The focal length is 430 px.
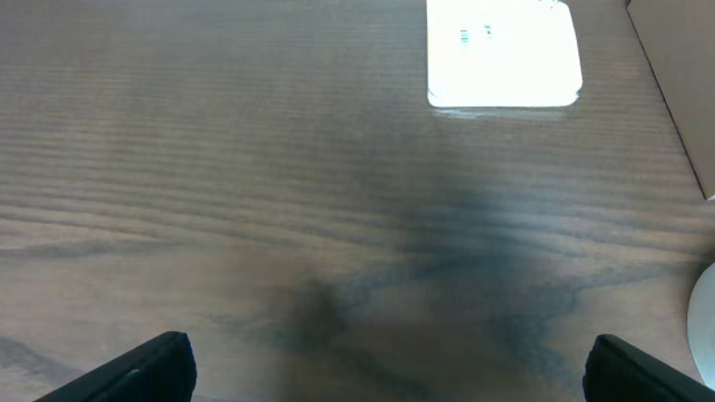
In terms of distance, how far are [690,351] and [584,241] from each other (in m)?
0.06

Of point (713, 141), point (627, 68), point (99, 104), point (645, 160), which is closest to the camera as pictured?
point (713, 141)

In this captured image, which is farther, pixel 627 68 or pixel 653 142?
pixel 627 68

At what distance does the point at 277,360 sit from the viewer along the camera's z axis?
0.18 m

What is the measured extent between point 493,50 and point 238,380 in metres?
0.21

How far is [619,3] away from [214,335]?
29.6 cm

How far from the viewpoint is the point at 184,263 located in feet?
0.68

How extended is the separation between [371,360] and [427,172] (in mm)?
94

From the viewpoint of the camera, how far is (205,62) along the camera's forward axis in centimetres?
26.7

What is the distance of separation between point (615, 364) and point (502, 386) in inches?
3.76

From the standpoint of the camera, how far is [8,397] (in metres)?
0.19

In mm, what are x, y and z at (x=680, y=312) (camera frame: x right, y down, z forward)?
(138, 47, 171)

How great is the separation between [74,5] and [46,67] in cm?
5.6

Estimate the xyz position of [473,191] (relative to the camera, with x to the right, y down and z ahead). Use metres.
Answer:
(0.058, -0.005, 0.208)

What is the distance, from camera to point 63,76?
27.4 cm

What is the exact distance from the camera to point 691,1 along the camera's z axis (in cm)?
19.1

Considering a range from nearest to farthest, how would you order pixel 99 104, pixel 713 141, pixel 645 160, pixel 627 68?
pixel 713 141 → pixel 645 160 → pixel 627 68 → pixel 99 104

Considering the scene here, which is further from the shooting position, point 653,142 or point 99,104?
point 99,104

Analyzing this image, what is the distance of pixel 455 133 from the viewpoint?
0.735 ft

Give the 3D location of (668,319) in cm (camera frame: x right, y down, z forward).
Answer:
(13.2, 5.0, 17.0)

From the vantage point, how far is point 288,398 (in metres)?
0.17

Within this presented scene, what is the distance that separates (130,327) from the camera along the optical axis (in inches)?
7.75

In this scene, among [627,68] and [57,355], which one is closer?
[57,355]
